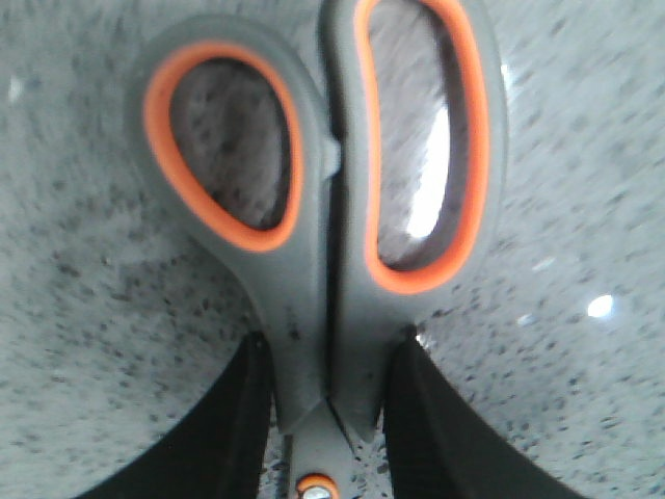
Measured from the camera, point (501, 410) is 13.4 cm away.
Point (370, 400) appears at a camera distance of 11.7 cm.
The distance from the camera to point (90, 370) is 13.0 cm.
